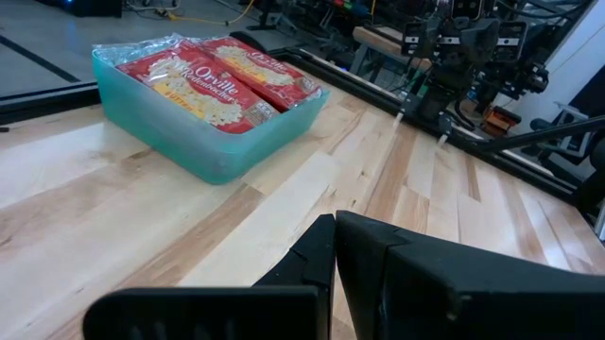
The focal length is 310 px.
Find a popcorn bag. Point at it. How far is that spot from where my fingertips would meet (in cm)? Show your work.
Where the fingertips would meet: pixel (333, 226), depth ≈ 11.0 cm
Popcorn bag: pixel (177, 71), depth ≈ 33.6 cm
Ahead = object depth - fingertip depth = 33.6 - 11.0 = 22.6 cm
Right of the fingertips ≈ -15.1 cm
Down from the fingertips ≈ -13.1 cm
Total distance = sqrt(ahead^2 + right^2 + down^2) = sqrt(22.6^2 + (-15.1)^2 + (-13.1)^2) = 30.2 cm
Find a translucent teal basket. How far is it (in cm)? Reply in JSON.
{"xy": [217, 154], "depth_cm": 29.3}
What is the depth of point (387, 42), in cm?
208.0
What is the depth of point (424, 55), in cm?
52.9
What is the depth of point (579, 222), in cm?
59.1
